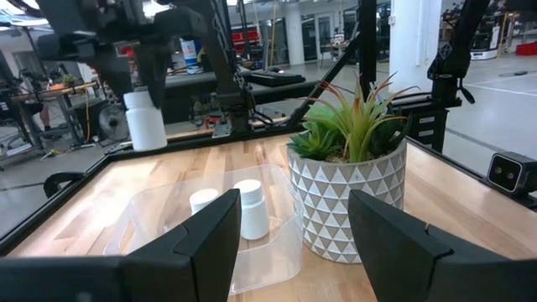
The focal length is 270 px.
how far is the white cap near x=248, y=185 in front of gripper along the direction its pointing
Close to 22.6 cm.
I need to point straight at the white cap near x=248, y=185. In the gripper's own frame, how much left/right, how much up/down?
Move 4.0 cm left and 10.7 cm down.
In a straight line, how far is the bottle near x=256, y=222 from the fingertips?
My estimate: 26.8 cm.
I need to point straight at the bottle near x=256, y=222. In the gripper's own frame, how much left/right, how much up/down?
You'd move 3.0 cm left and 15.7 cm down.
